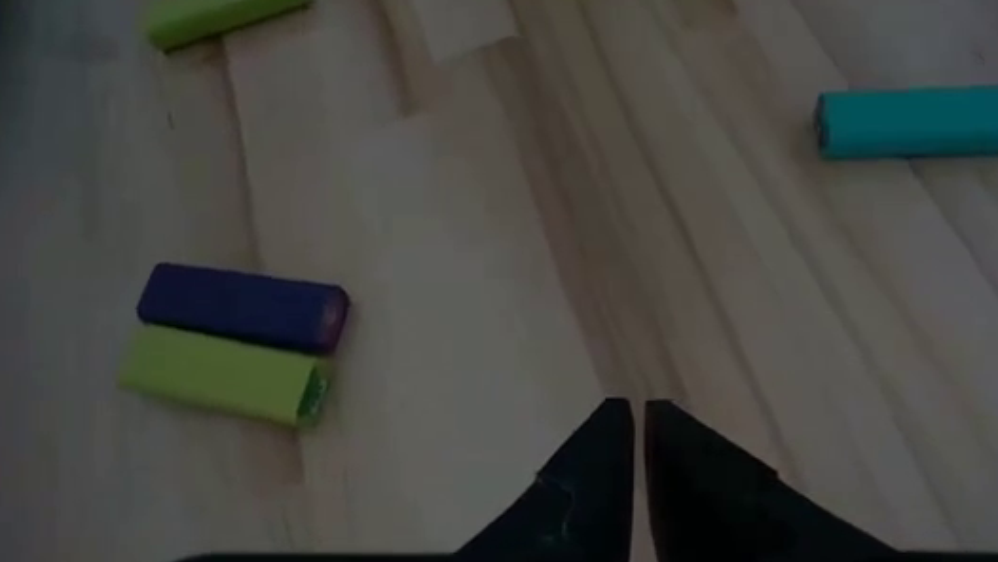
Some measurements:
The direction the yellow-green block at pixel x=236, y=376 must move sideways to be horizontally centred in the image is right.
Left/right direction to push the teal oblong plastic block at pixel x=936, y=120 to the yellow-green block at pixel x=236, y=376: left.
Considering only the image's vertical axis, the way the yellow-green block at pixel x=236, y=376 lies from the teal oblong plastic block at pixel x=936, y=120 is down.
